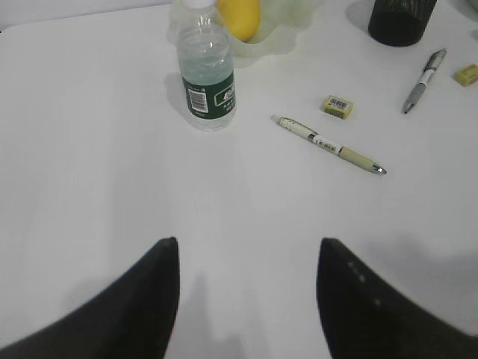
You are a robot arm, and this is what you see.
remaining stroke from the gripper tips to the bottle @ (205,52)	0.28 metres
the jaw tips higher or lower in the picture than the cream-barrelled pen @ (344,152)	Lower
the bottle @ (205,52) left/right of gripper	Left
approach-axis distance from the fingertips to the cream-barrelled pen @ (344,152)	0.30 metres
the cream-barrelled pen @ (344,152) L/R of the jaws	Right
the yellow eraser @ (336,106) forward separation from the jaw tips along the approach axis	0.35 metres
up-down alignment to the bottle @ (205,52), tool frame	Up 0.05 metres
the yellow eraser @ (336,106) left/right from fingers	Right 0.12 metres
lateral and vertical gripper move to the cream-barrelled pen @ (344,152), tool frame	Right 0.12 metres and down 0.06 metres
